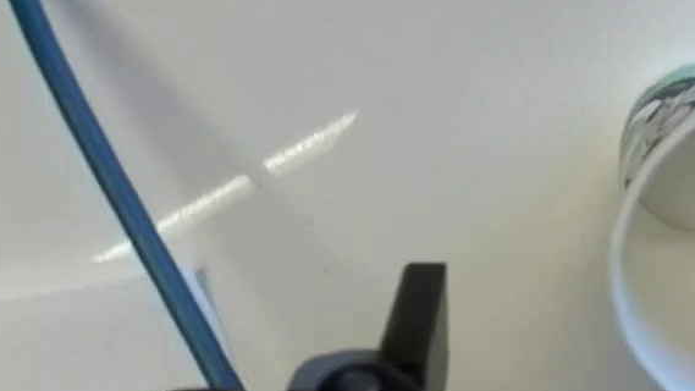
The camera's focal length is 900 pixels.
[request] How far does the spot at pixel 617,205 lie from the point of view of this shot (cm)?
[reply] 30.7cm
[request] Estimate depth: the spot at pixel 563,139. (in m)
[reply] 0.303m
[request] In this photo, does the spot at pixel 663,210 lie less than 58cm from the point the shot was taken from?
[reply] Yes
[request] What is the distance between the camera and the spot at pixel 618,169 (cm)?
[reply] 30.3cm
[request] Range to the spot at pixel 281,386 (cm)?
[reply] 35.7cm
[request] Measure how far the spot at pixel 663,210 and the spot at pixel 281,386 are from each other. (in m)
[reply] 0.161m
